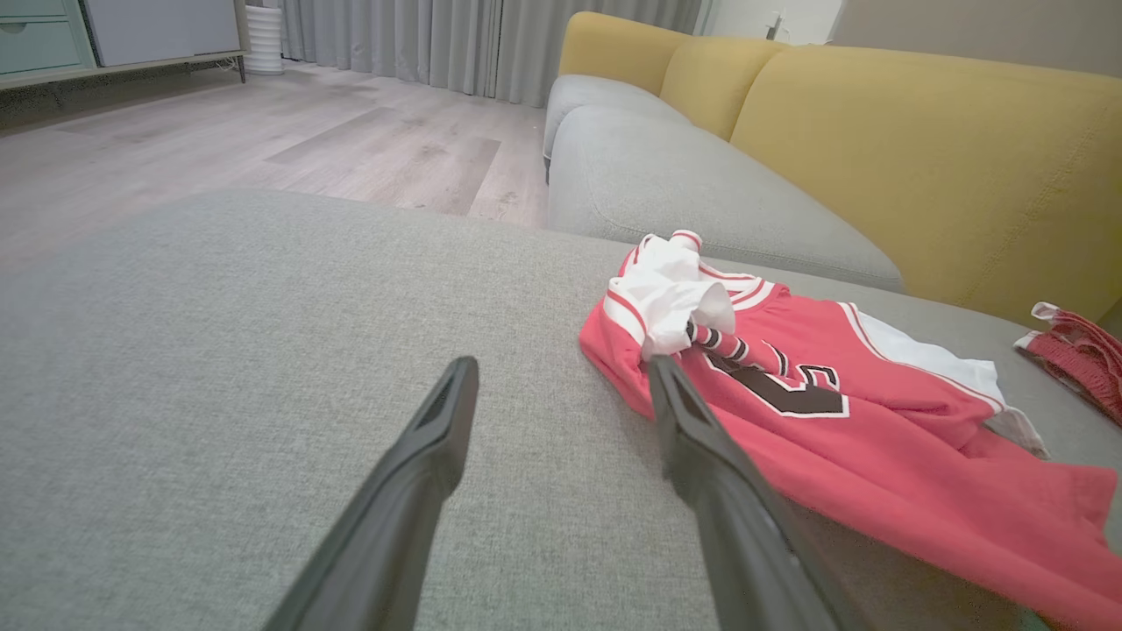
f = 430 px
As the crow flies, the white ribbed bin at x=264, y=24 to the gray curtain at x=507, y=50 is 157.9cm.
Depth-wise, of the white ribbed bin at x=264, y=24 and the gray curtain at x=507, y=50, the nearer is the white ribbed bin.
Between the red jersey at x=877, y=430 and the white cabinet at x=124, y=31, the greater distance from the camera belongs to the white cabinet.
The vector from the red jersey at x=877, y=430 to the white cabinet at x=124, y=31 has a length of 258.0cm.
